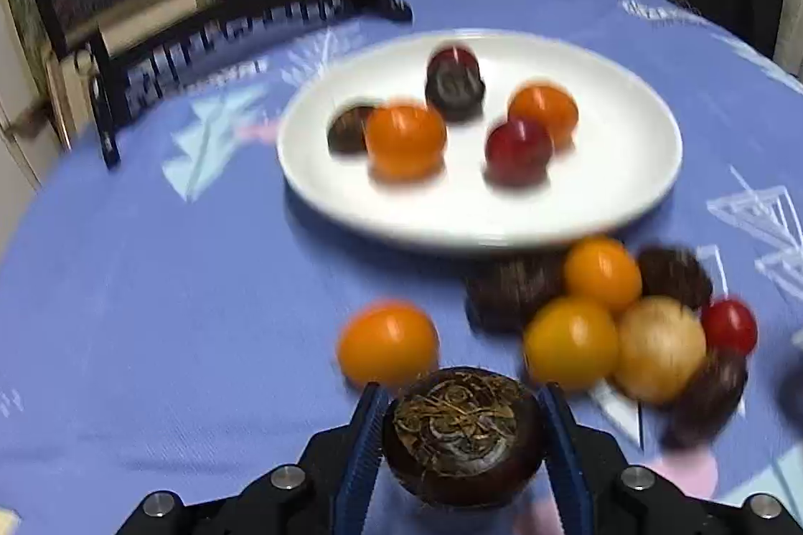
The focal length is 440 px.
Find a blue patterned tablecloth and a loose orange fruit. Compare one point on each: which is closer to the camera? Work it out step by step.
Blue patterned tablecloth: at (144, 316), depth ≈ 20.8 cm
Loose orange fruit: at (389, 343), depth ≈ 16.2 cm
Depths: 16.2 < 20.8
Answer: loose orange fruit
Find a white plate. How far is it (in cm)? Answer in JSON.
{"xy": [610, 172], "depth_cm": 25.8}
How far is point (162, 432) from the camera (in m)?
0.166
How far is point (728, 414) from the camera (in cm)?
13.9
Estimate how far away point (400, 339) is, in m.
0.163
